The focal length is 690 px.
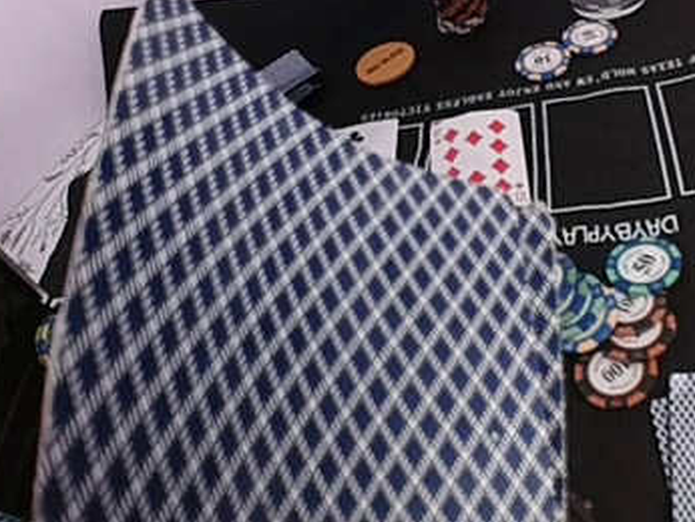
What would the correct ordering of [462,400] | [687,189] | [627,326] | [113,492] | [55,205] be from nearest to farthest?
1. [113,492]
2. [462,400]
3. [627,326]
4. [687,189]
5. [55,205]

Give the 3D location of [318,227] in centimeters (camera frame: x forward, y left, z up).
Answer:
(7.4, 0.3, 0.4)

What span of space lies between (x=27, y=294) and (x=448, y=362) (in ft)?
1.421

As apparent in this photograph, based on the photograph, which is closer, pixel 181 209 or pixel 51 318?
pixel 181 209

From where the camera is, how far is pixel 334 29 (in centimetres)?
57.1

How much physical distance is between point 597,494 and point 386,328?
9.70 inches

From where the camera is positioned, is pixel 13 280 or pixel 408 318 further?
pixel 13 280

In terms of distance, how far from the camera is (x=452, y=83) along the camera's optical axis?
0.471m

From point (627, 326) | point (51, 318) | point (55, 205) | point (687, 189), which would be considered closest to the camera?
point (627, 326)

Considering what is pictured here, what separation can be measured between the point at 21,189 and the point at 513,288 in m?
0.641

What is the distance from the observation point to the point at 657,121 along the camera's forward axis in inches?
14.89

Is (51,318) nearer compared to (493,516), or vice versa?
(493,516)

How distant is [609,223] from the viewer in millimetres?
353

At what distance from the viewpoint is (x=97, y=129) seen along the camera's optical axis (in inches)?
25.26

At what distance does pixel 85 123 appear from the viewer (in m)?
0.643

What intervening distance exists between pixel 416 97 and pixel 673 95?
0.181 m

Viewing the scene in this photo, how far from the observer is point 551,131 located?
16.12 inches

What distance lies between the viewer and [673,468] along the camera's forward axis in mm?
265

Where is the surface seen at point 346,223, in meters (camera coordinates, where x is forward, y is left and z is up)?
(0.077, 0.000, 0.004)

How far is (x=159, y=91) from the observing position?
0.212 ft

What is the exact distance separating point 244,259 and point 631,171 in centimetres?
34.9

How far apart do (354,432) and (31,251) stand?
0.570 m

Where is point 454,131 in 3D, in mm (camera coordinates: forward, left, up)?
(431, -69, 83)
